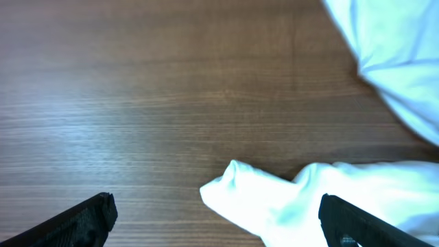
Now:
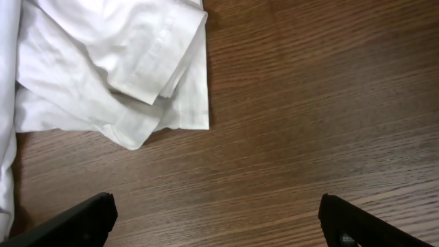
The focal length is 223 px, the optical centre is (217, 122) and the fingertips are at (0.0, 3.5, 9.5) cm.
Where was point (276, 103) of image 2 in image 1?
[282, 120]
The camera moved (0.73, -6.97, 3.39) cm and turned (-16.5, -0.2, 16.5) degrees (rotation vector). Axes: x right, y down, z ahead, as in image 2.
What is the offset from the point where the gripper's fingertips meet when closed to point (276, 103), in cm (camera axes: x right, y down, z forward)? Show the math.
In image 1: (282, 120)
Lens distortion: small
Without the rotation = (282, 120) rotated by (16.5, 0.2, -16.5) degrees = (274, 34)
Shift in y = 34 - 103 = -69 px
Pixels from centre = 34 - 122 = -88 px
Depth = (focal length × move down - pixels from centre × move ahead) / shift = (223 × (-6.97) - (-88) × 3.39) / (-69) = (-1554.31 - (-298.32)) / (-69) = -1255.99 / (-69) = 18.2 cm
Right of the camera = (x - centre x) × depth / focal length = (276 - 217) × 18.2 / 223 = 4.8 cm
Down from the camera = (y - centre y) × depth / focal length = (103 - 122) × 18.2 / 223 = -1.6 cm
From the fingertips = (right, down, depth) - fingertips = (4.8, -1.6, 18.2) - (0.0, 3.5, 9.5) = (4.8, -5.1, 8.7) cm
Is that point where the fingertips would close? no
